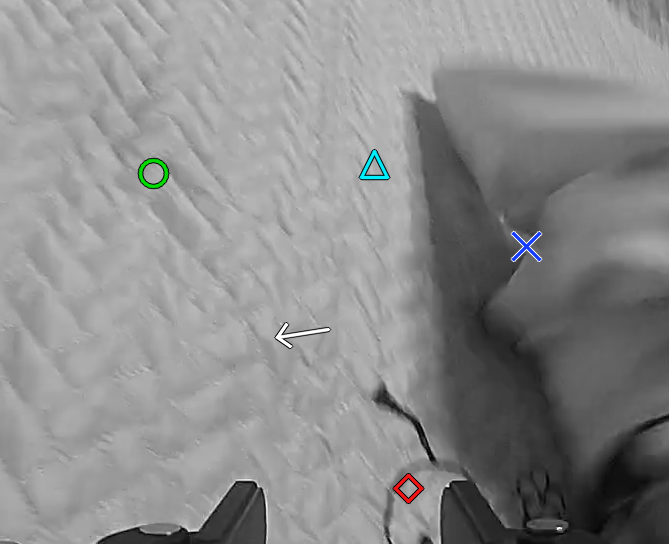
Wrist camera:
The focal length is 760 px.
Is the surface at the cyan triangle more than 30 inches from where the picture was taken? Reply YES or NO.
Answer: NO
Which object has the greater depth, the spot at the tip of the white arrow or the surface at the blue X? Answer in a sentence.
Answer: Of the spot at the tip of the white arrow and the surface at the blue X, the more remote from the camera is the surface at the blue X.
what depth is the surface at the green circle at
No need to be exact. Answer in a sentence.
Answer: In this image, the depth of the surface at the green circle is roughly 11 inches.
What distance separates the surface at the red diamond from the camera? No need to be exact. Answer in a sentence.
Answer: The z-distance from the camera to the surface at the red diamond is 11 inches.
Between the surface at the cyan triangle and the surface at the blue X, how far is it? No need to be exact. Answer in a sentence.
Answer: The estimated distance from the surface at the cyan triangle to the surface at the blue X is 4 inches.
